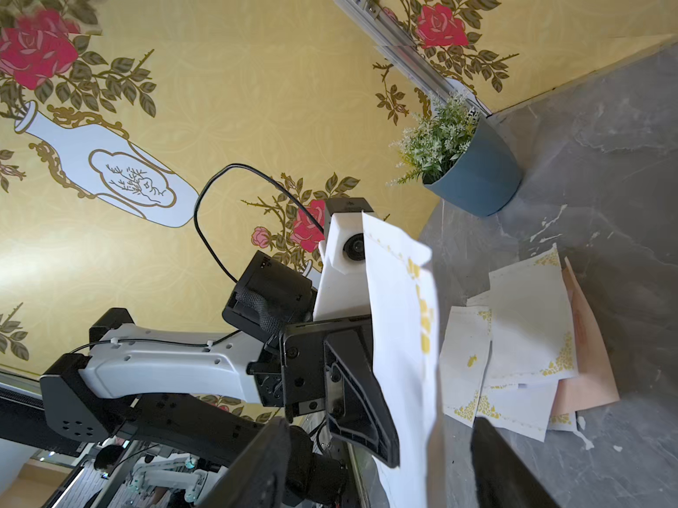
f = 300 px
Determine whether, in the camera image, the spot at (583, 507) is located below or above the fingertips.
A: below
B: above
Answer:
A
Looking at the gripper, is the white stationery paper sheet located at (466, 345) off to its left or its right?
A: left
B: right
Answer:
B
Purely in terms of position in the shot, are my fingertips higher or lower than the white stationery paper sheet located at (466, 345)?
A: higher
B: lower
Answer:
B
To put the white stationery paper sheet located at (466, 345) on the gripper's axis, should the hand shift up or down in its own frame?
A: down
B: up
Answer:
A
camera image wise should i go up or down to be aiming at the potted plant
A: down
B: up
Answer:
B
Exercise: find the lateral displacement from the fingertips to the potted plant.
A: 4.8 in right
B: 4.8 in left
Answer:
A
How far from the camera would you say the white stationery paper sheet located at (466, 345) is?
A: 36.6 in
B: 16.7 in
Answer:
B
